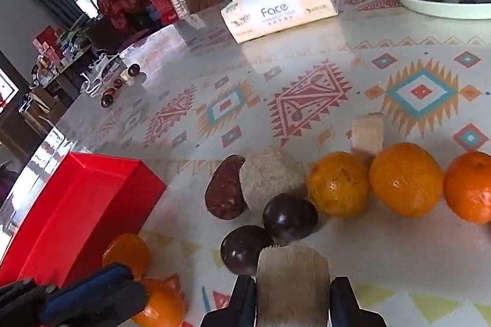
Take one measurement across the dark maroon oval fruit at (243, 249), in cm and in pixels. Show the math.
Actual span ≈ 2.7 cm
Edge pixels: (231, 271), (257, 226)
Span in the image = sqrt((257 - 231)^2 + (271 - 226)^2) = 52 px
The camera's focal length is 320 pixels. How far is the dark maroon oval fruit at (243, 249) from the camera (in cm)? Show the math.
Distance from the camera = focal length * actual span / span in the image = 320 * 2.7 / 52 = 16.6 cm
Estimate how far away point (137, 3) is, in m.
2.815
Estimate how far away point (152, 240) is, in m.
0.229
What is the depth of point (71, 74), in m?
3.325
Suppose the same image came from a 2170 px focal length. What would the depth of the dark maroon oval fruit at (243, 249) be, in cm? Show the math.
Distance from the camera = focal length * actual span / span in the image = 2170 * 2.7 / 52 = 112.7 cm
